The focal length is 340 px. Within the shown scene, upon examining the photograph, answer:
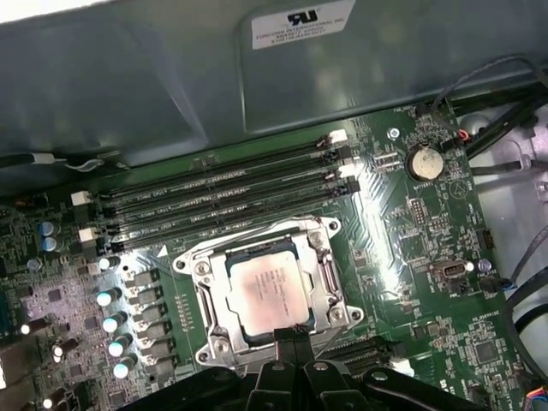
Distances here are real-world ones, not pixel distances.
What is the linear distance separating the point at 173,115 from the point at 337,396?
0.123 metres

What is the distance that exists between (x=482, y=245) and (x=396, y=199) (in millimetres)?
62

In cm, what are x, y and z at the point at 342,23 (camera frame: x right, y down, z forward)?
(2.2, -5.8, 10.5)

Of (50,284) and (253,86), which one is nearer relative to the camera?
(253,86)

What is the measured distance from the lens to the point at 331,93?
0.169 metres

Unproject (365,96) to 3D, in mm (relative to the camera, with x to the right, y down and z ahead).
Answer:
(51, -62, 186)

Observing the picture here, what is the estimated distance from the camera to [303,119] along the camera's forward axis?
20.2 centimetres

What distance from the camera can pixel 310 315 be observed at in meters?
0.197

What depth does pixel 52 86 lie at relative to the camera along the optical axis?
4.05 inches

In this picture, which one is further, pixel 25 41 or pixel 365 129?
pixel 365 129

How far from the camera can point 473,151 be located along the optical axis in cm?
22.7

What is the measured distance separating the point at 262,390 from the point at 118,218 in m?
0.144

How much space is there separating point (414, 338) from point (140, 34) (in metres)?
0.212

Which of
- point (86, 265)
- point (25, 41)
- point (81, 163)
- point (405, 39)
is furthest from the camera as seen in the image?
point (86, 265)

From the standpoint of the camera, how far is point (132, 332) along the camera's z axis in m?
0.198

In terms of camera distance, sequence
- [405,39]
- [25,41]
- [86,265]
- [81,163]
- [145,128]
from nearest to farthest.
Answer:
[25,41] → [405,39] → [145,128] → [81,163] → [86,265]

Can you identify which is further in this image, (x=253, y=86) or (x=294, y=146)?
(x=294, y=146)

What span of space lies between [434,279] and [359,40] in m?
0.155

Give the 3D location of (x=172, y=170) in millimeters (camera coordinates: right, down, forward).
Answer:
(-60, -23, 204)

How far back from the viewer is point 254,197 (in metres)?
0.204

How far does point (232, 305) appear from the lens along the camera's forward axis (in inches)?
7.70

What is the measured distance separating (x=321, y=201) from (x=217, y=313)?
0.089 metres

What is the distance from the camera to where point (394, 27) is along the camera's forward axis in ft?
0.382
